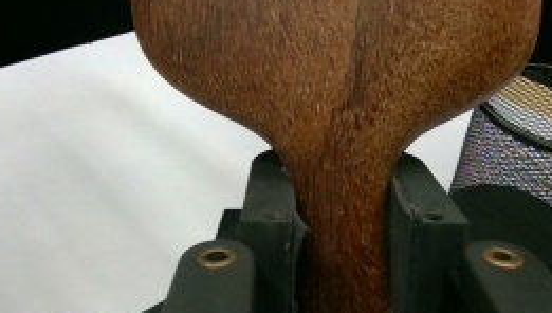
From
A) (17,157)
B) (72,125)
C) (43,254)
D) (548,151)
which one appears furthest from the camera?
(72,125)

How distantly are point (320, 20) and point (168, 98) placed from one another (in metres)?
0.354

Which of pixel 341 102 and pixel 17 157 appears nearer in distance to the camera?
pixel 341 102

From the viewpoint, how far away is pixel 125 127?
14.85 inches

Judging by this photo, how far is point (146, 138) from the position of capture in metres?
0.367

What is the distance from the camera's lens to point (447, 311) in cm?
7.2

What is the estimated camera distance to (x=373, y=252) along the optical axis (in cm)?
8.3

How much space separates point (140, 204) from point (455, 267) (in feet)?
0.875

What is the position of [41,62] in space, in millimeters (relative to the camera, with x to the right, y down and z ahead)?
(-230, -93, 461)

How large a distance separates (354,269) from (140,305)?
0.196 metres

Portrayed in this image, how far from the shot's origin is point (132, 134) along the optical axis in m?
0.370

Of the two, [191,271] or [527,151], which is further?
[527,151]

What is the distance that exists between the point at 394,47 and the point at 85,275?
242 millimetres

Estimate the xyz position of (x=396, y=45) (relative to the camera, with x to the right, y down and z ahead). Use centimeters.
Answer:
(2.1, -1.9, 7.8)

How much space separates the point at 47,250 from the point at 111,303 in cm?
6.0

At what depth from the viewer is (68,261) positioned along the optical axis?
272 mm

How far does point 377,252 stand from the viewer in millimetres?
83

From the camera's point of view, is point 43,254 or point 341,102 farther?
point 43,254

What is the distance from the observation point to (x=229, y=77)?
77 mm

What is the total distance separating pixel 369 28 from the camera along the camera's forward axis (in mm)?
77

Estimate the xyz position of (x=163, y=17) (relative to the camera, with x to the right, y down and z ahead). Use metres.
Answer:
(-0.017, -0.022, 0.073)

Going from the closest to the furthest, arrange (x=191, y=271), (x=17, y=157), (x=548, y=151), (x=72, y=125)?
(x=191, y=271)
(x=548, y=151)
(x=17, y=157)
(x=72, y=125)
